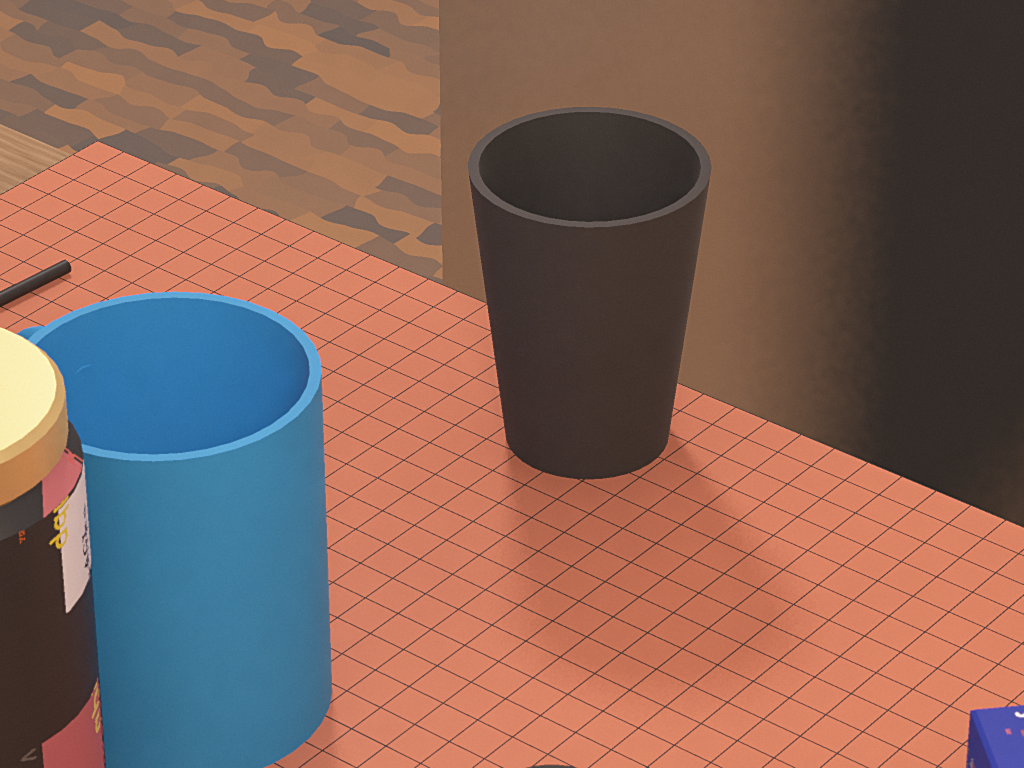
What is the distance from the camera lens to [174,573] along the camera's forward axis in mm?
1003

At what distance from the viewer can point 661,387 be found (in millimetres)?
1149

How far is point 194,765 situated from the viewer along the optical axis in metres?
1.036

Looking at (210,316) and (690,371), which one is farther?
(690,371)

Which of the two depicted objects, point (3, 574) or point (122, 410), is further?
point (122, 410)

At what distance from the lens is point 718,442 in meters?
1.174

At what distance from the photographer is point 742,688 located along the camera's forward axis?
42.28 inches

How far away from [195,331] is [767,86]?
0.581 metres

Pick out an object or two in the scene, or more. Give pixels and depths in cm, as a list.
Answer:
- cup (588, 281): 111.2 cm

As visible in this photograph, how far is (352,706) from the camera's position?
1068mm

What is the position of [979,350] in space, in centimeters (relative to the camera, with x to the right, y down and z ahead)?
(18.4, -1.3, 158.3)

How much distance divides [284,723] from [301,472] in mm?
74

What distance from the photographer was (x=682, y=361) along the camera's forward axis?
1694mm

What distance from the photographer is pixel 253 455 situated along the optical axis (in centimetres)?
99.4

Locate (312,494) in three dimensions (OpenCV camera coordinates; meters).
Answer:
(-0.051, 0.028, 1.021)

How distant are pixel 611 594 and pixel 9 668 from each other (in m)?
0.225

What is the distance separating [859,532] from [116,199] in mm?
294

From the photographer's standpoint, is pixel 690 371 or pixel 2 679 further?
pixel 690 371
